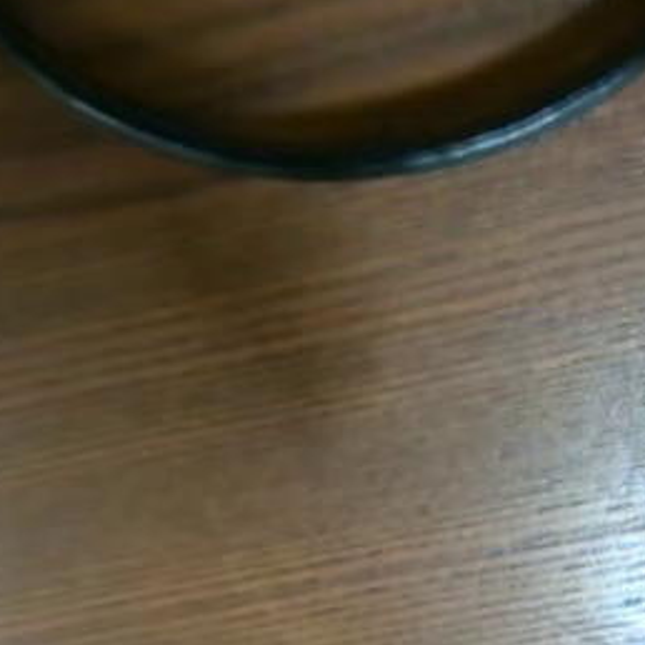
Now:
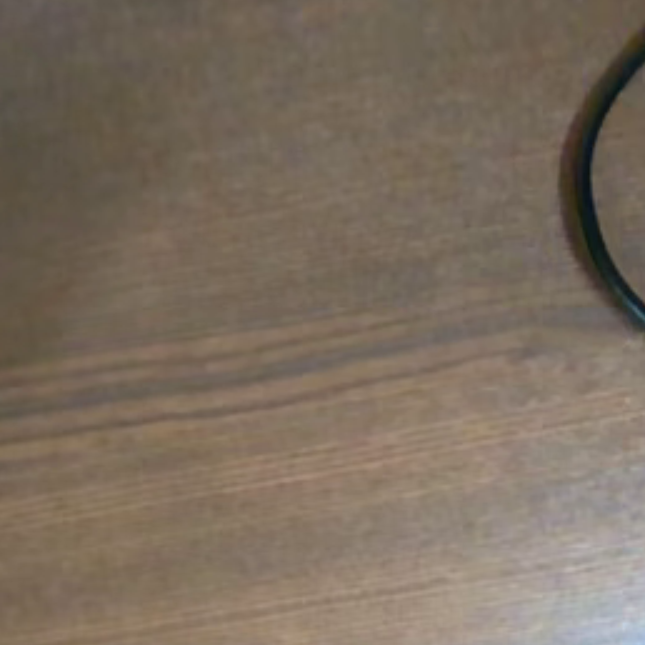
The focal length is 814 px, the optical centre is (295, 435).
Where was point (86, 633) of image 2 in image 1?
out of view
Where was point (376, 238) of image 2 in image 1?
out of view
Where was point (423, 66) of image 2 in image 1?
out of view
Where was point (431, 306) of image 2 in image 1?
out of view
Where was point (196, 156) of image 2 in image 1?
out of view
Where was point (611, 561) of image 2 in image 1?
out of view
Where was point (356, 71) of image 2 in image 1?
out of view
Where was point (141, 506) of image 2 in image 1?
out of view
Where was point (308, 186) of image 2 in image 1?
out of view
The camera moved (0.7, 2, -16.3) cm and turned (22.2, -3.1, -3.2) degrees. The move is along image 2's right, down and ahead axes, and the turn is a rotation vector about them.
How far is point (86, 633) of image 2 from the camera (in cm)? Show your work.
Match in image 1: out of view, so can't triangulate
Estimated depth ≈ 29.4 cm
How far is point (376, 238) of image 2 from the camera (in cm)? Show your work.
Match in image 1: out of view, so can't triangulate
Estimated depth ≈ 29.1 cm
